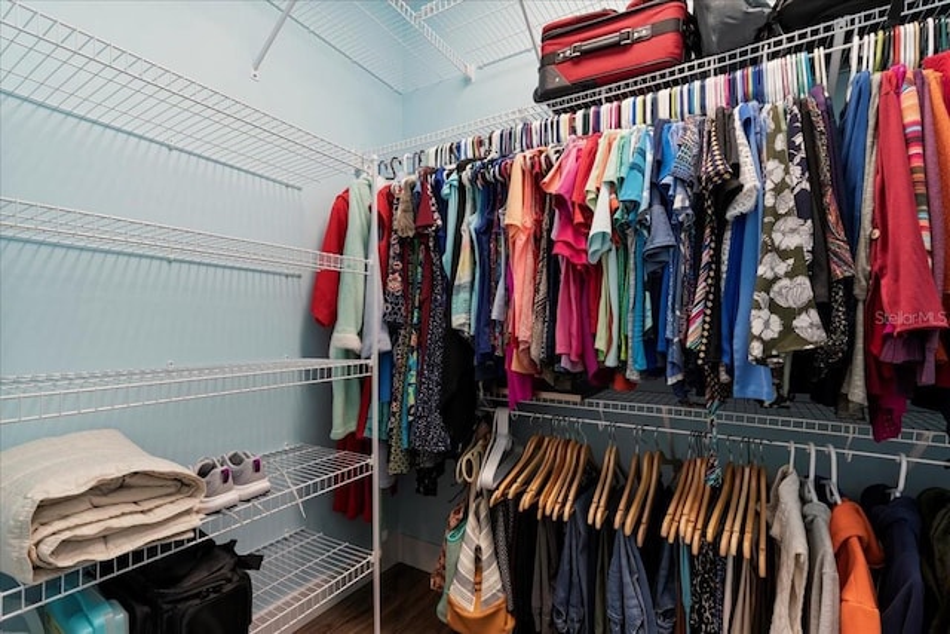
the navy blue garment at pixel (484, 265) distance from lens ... 1.79 m
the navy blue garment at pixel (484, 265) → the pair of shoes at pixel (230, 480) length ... 1.01 m
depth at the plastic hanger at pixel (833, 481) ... 1.49 m
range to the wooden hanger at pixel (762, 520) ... 1.45 m
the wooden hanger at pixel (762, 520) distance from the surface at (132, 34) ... 2.31 m
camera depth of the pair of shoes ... 1.52 m
